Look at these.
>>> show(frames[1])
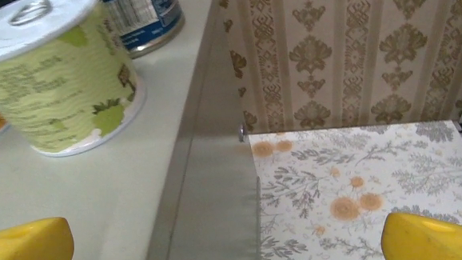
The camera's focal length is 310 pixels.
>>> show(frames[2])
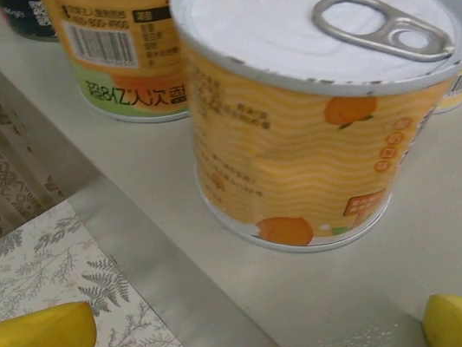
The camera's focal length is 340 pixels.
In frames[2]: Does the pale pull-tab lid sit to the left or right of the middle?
right
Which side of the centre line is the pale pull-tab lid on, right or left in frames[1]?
left
